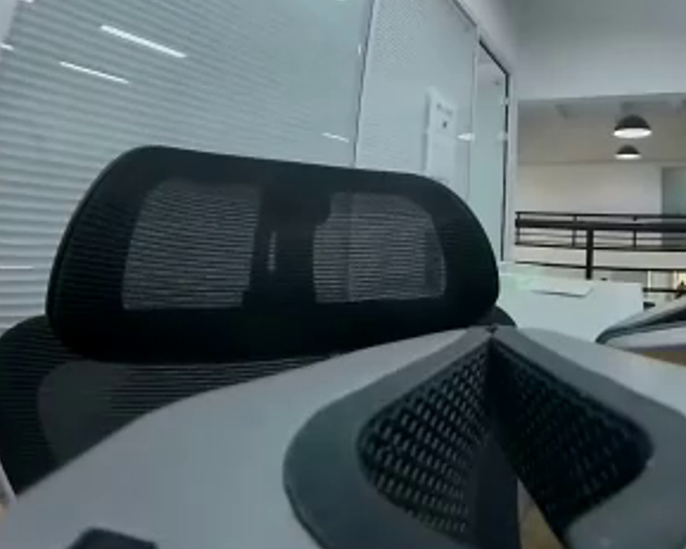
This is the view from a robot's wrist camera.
Query: Calculate the distance from the surface at x=373, y=238 to the surface at x=433, y=98. (in inches) No need to be exact.
Result: About 63 in, straight-line.
Query: Need depth of the surface at x=286, y=295 from the camera. (in inches) No need to be exact.
Result: It's 13 in away.
Query: I need to know: is the surface at x=214, y=41 nearer the camera than the surface at x=331, y=319 is?
Result: no
Query: Could you estimate how far the chair @ x=269, y=257 is from the camera in inches? No need to be exact.
Result: Approximately 13 in.
Query: What's the distance to the surface at x=433, y=98 from the camera position in inches? No need to be exact.
Result: The depth is 65 in.
Query: Distance to the surface at x=542, y=58 exceeds distance to the surface at x=373, y=238 by how much in inches? No need to be exact.
Result: I'd say 80 in.
